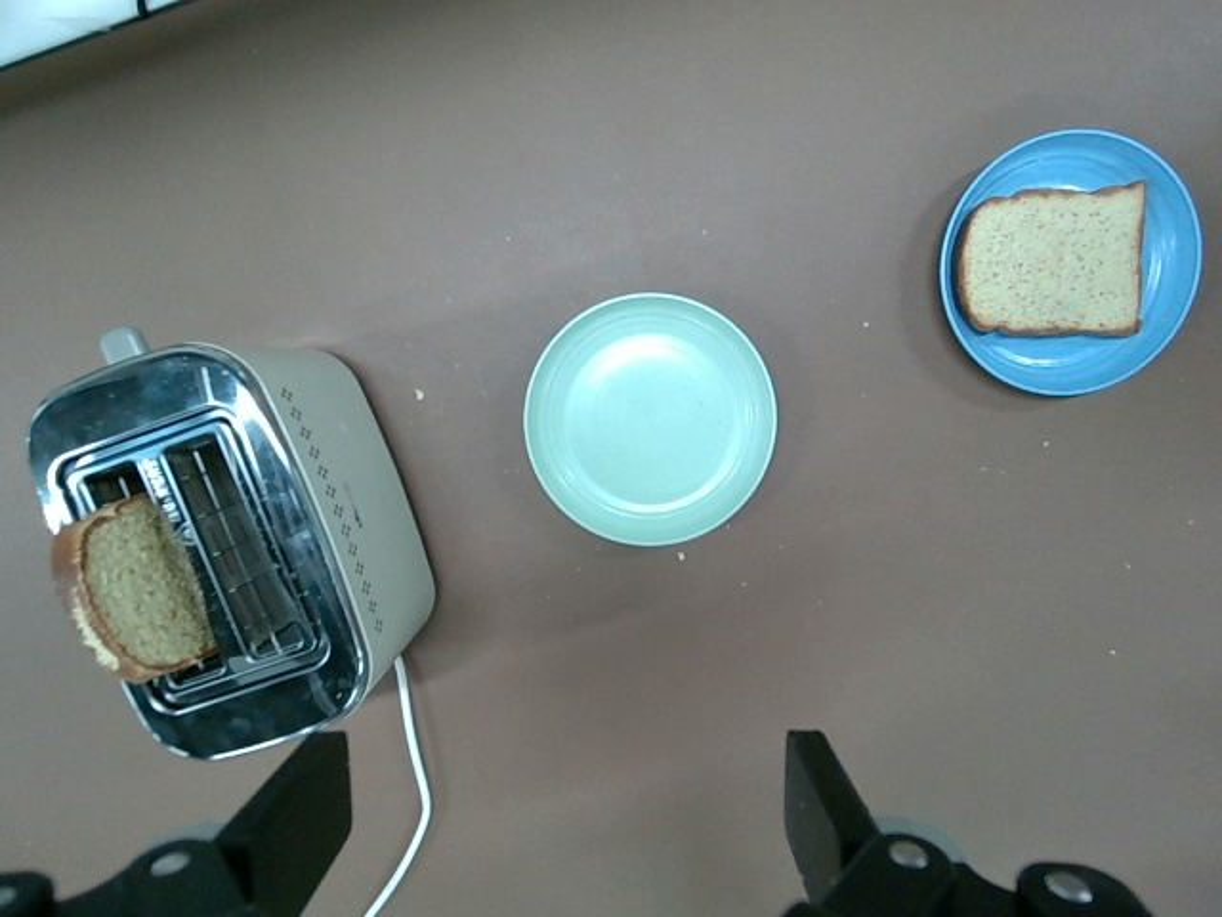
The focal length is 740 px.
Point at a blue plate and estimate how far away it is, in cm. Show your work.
Pixel: (1083, 161)
Opposite edges: (975, 358), (1168, 165)
Size in the image = sqrt((1168 - 975)^2 + (358 - 165)^2) = 273 px
Actual size: about 20.0 cm
Distance from the camera = focal length * actual size / size in the image = 740 * 20.0 / 273 = 54.2 cm
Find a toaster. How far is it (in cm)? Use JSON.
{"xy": [256, 447], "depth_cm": 43.0}
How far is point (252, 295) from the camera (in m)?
0.60
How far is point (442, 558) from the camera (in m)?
0.62
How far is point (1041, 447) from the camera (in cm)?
60.3
